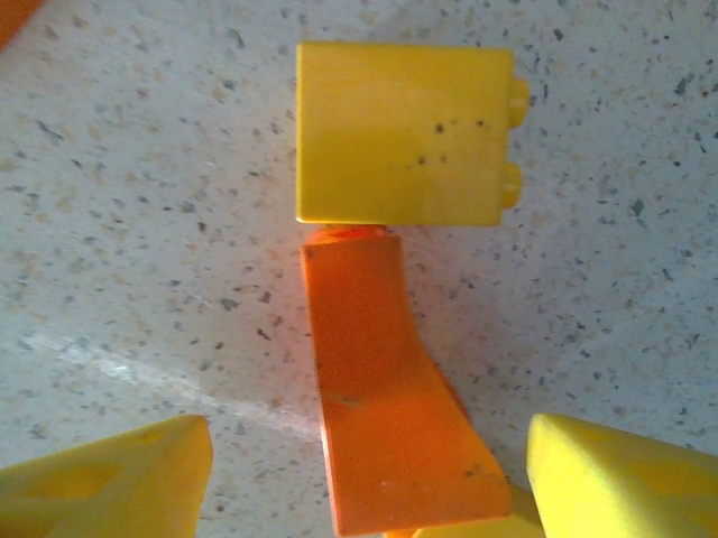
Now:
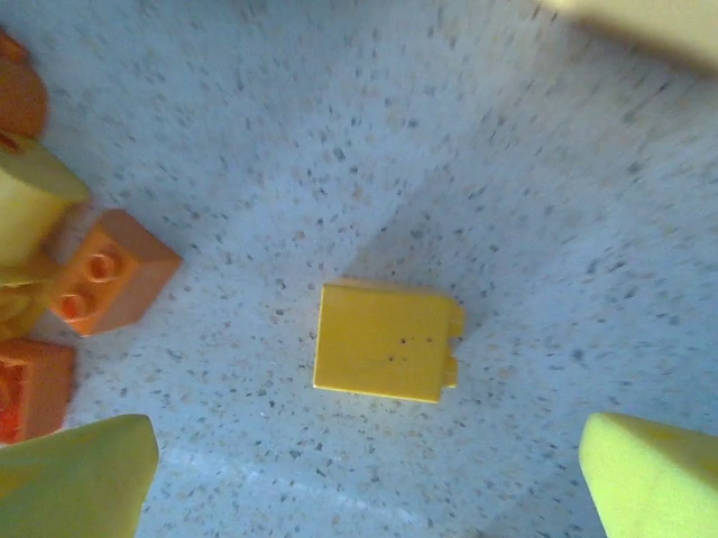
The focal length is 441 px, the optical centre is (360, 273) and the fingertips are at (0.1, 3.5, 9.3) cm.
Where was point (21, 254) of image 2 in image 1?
out of view
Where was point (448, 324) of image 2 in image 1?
[507, 97]
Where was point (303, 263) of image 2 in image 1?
[275, 10]
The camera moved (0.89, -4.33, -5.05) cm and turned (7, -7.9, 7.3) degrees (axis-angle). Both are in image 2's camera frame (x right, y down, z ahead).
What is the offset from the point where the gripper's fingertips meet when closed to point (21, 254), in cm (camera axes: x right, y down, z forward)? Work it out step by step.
Same point in image 1: out of view, so can't triangulate
Depth by eye ≈ 14.8 cm
Right of the camera = (x − centre x) × depth ÷ focal length = (21 − 360) × 14.8 ÷ 441 = -11.4 cm
Down from the camera = (y − centre y) × depth ÷ focal length = (254 − 273) × 14.8 ÷ 441 = -0.6 cm
From the fingertips = (right, down, depth) − fingertips = (-11.4, -0.6, 14.8) − (0.1, 3.5, 9.3) = (-11.5, -4.1, 5.5) cm
Between the fingers? no
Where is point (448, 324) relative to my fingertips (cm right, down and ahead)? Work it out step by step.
Same point in image 1: (507, 97)
Lens distortion: small
With the camera's turn undone = (507, 97) rotated by (-7, 7.9, -7.3) degrees = (549, 128)
Parallax in y = 128 − 324 = -196 px
Pixels from centre = 128 − 273 = -145 px
Depth = (focal length × move down − pixels from centre × move ahead) ÷ parallax = (441 × (-4.33) − (-145) × (-5.05)) ÷ (-196) = (-1909.53 − 732.25) ÷ (-196) = -2641.78 ÷ (-196) = 13.5 cm
Right of the camera = (x − centre x) × depth ÷ focal length = (448 − 360) × 13.5 ÷ 441 = 2.7 cm
Down from the camera = (y − centre y) × depth ÷ focal length = (324 − 273) × 13.5 ÷ 441 = 1.6 cm
From the fingertips = (right, down, depth) − fingertips = (2.7, 1.6, 13.5) − (0.1, 3.5, 9.3) = (2.6, -1.9, 4.2) cm
Between the fingers? no
